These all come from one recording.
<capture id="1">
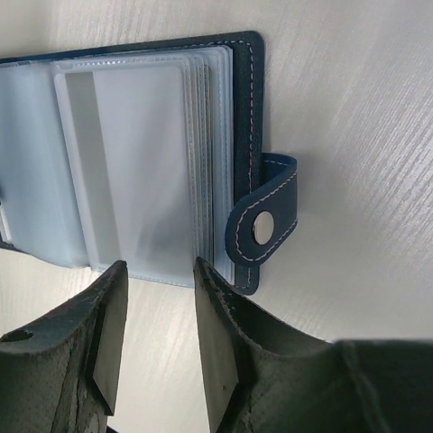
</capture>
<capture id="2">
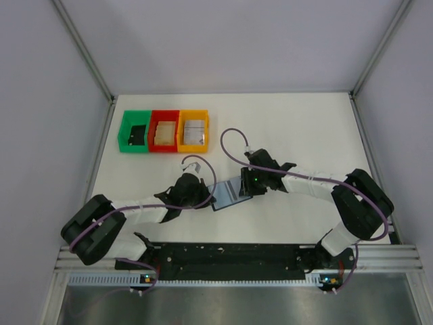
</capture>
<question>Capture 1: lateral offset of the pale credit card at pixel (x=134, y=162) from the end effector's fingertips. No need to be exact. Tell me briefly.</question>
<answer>Should be 1 centimetre left.</answer>
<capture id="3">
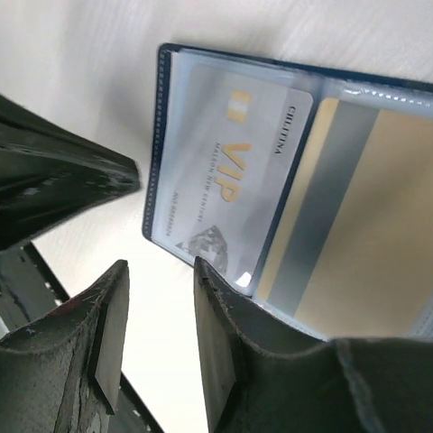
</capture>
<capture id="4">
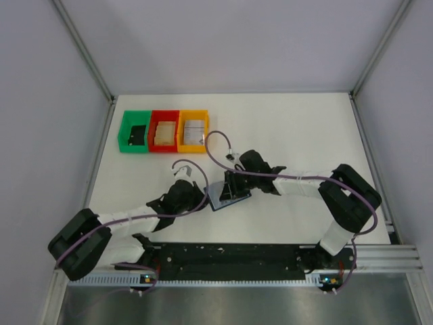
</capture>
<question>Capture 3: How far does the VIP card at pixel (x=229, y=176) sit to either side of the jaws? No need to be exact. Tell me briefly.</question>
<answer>Roughly 3 centimetres right.</answer>
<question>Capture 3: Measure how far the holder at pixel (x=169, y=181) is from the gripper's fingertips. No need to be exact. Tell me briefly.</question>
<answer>About 6 centimetres.</answer>
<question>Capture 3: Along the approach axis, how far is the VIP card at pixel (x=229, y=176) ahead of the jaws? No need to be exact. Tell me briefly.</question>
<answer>Looks like 4 centimetres.</answer>
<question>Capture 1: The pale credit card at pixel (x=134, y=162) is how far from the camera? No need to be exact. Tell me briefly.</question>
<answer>Estimated at 14 centimetres.</answer>
